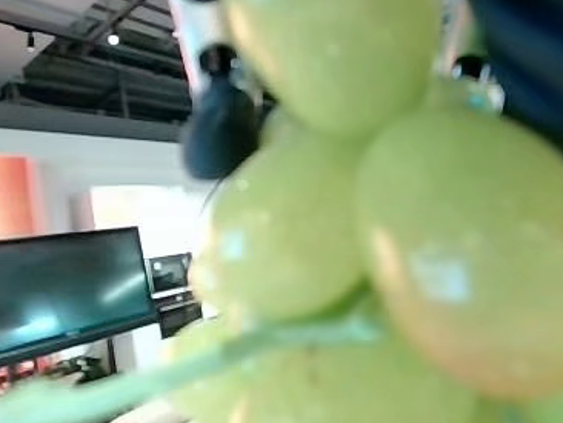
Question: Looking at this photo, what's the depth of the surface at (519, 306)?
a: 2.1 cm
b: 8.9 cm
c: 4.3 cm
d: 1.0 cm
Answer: c

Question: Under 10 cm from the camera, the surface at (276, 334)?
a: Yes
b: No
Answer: a

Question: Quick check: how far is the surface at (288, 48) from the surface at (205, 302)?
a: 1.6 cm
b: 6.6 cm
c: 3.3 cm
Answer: c

